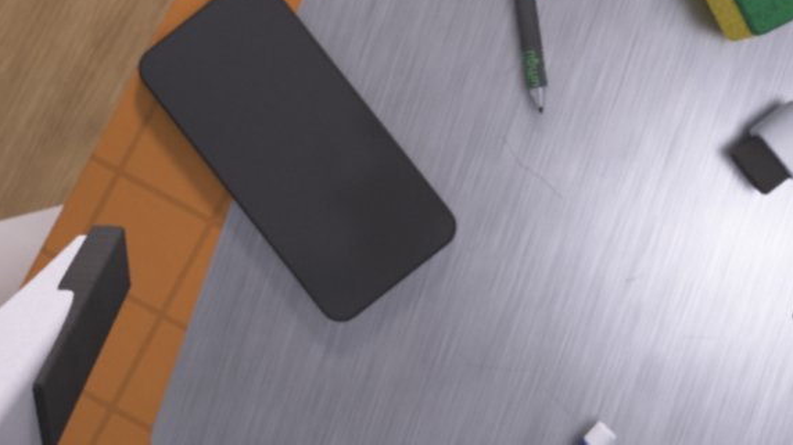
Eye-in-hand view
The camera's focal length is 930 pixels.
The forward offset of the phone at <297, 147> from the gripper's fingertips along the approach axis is 240 millimeters.
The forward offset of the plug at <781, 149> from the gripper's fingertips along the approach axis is 243 millimeters.
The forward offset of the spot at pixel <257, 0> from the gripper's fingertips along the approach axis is 268 millimeters.
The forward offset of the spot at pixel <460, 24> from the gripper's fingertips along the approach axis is 274 millimeters.
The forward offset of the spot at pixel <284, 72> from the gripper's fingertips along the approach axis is 255 millimeters.
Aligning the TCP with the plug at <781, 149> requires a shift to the right.
